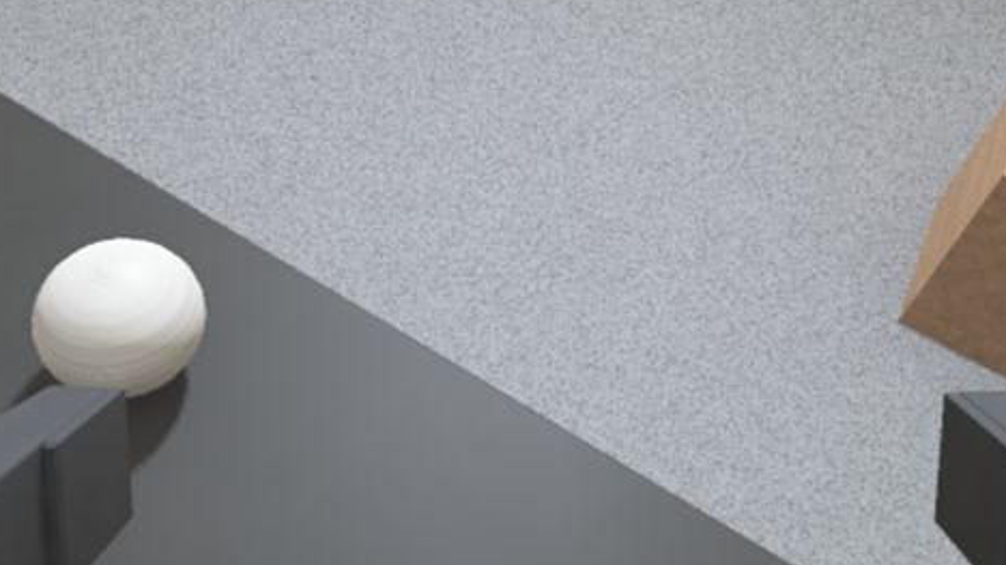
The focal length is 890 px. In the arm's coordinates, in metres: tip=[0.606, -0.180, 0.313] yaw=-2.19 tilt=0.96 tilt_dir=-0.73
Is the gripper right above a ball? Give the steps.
Ball: pixel (119, 316)
Where the gripper would land if it went straight down: below the picture
Gap right in the picture ≈ -0.131 m
Gap up in the picture ≈ 0.165 m
Picture right, in the arm's axes = (cos(yaw), sin(yaw)) = (cos(-2.19), sin(-2.19)) = (-0.580, -0.814)
Picture up, in the arm's axes = (-sin(yaw), cos(yaw)) = (0.814, -0.580)
Move = gap right · picture right + gap up · picture up = -0.131 · (-0.580, -0.814) + 0.165 · (0.814, -0.580) = (0.210, 0.011) m
New position = tip + move = (0.606, -0.180) + (0.210, 0.011) = (0.816, -0.169) m
Distance to move = √(0.210² + 0.011²) = 0.210 m
Lined up (within 0.02 m)? 0.210 ≥ 0.02, so no
